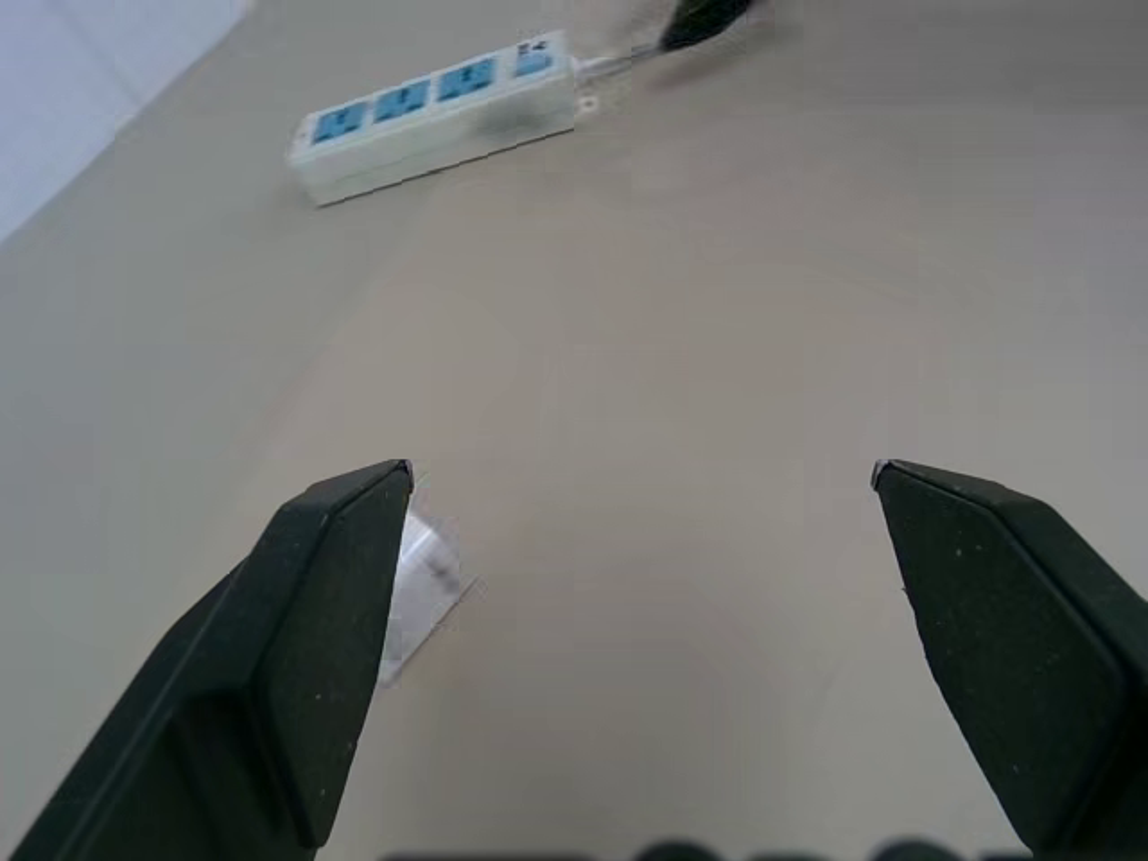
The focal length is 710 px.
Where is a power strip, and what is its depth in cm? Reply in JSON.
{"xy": [499, 99], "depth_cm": 36.9}
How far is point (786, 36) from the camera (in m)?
0.37
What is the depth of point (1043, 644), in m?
0.07
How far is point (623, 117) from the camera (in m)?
0.37
